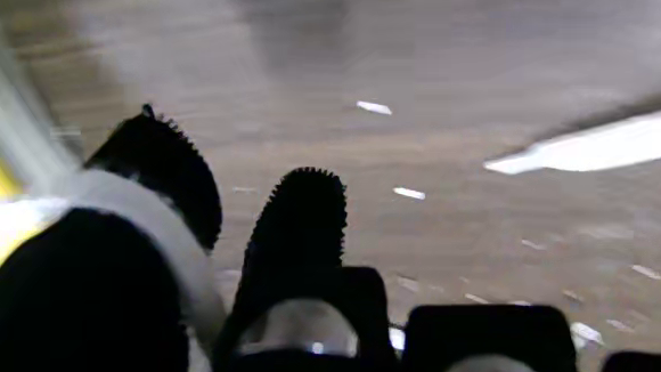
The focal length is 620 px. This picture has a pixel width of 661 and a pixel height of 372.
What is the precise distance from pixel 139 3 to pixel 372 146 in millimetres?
80

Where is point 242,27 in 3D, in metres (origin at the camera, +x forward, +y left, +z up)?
(0.175, 0.024, 0.044)

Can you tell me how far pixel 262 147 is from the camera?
0.705 ft

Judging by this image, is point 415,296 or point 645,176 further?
point 415,296

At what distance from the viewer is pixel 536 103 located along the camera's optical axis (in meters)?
0.169

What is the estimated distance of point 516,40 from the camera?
0.154 metres

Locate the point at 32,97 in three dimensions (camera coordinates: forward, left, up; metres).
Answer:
(0.221, 0.103, 0.030)

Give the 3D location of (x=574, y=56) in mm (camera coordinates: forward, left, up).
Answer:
(154, -61, 32)

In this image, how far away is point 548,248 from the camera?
0.716 ft

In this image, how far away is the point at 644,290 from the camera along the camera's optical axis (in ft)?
0.730

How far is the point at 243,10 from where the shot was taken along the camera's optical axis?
0.170 m

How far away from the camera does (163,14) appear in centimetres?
17.8

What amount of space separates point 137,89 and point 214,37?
0.043m

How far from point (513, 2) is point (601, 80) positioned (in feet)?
0.107

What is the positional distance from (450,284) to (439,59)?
0.118 meters

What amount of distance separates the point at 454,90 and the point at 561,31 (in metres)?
0.034

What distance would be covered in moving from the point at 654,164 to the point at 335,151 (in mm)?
97

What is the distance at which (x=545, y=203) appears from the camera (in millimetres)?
201

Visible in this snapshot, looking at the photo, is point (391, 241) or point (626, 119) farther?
point (391, 241)

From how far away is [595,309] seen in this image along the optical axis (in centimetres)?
24.1

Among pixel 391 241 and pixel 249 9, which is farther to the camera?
pixel 391 241
